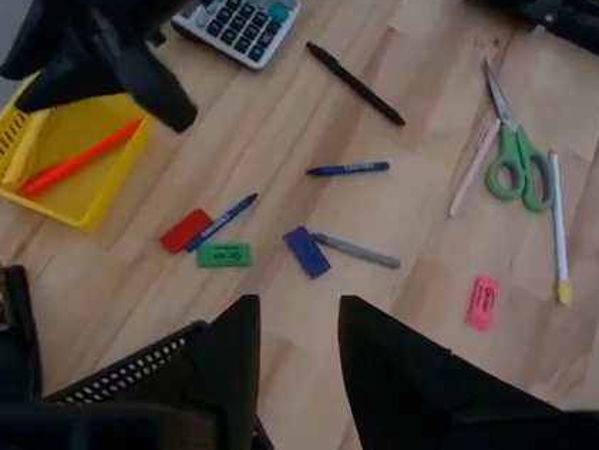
In this photo, of the spot at column 584, row 22 and the spot at column 123, row 101, the one closer to the camera is the spot at column 123, row 101.
In this photo, of the spot at column 377, row 17 and the spot at column 205, row 124, the one closer to the camera is the spot at column 205, row 124.
In this image, the depth of the spot at column 524, row 155 is roughly twenty-one inches.
The camera is separated from the spot at column 343, row 110 by twenty inches.
